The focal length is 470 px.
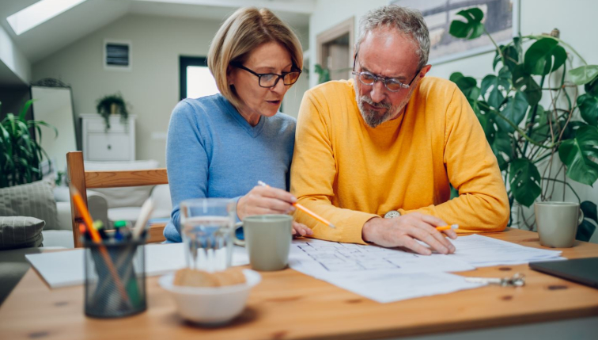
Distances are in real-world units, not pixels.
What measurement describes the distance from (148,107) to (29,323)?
6392 millimetres

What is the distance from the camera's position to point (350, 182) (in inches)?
53.9

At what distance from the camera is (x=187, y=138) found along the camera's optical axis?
1202 millimetres

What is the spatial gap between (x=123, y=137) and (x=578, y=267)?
19.8 feet

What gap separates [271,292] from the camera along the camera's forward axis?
0.65 metres

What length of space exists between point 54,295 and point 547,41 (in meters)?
2.14

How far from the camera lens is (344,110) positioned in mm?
1402

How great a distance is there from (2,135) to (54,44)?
11.0ft

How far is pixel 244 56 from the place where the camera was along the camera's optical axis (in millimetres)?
1248

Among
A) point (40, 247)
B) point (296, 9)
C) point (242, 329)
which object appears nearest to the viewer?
point (242, 329)

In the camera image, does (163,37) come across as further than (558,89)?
Yes

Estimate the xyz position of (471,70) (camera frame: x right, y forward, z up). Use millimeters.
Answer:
(1127, 3049, 650)

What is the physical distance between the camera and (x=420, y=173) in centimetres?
138

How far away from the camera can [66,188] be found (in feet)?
12.7

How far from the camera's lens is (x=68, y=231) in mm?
2822

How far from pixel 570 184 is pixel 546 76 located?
1.86 feet

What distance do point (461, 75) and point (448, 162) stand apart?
4.03 ft

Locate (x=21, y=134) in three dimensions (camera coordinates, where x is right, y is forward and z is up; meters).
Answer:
(-1.87, 3.15, 0.24)

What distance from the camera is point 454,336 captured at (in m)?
0.56

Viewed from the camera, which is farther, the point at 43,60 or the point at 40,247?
the point at 43,60

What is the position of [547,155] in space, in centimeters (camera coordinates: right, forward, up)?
(116, 217, 7)

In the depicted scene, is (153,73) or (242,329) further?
(153,73)

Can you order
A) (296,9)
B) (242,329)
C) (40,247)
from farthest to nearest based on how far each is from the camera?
(296,9) → (40,247) → (242,329)
